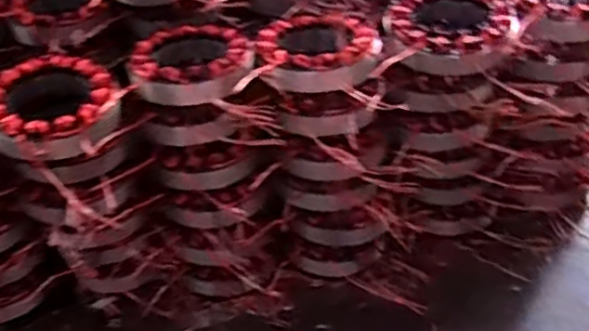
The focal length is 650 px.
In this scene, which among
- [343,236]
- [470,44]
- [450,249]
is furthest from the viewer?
[450,249]

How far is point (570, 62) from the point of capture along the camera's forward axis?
1.618 ft

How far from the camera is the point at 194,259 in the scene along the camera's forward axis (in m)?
0.48

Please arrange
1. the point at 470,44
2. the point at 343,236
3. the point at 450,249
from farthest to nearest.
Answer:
the point at 450,249
the point at 343,236
the point at 470,44

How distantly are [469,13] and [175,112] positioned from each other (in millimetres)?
237

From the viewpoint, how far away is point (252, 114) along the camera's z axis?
1.314 feet

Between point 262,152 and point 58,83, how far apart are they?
0.15 m

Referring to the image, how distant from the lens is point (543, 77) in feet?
1.65

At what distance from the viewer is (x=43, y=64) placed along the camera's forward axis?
43.9 centimetres

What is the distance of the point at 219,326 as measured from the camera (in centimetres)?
49.2

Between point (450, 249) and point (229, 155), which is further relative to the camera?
point (450, 249)

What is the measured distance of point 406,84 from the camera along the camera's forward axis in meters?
0.48

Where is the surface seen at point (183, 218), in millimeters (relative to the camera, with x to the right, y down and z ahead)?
(-82, 39, 473)

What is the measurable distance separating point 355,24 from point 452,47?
72 mm

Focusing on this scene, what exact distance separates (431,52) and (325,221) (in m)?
0.14

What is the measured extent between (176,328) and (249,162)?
0.14m

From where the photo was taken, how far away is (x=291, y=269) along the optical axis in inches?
20.74

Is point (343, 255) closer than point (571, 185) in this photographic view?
Yes

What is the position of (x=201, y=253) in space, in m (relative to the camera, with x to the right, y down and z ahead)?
(-0.070, 0.066, 0.483)

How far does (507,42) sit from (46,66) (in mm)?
317

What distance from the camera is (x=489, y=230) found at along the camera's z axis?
21.68 inches

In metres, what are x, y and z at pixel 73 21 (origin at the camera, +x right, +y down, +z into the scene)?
(-0.172, -0.112, 0.498)

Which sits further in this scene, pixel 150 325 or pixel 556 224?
pixel 556 224
